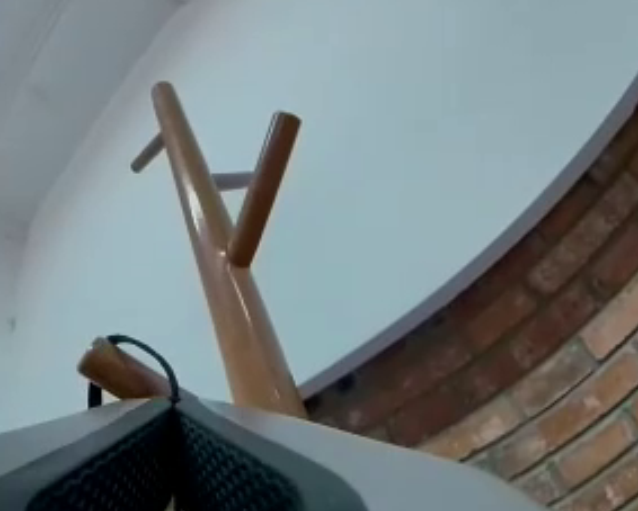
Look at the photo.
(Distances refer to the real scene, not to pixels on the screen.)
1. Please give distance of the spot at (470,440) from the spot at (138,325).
73.5 cm
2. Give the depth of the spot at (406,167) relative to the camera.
54.9 cm
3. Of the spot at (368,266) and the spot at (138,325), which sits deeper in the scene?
the spot at (138,325)
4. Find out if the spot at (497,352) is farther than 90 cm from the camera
no
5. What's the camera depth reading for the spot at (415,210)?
52.1 cm
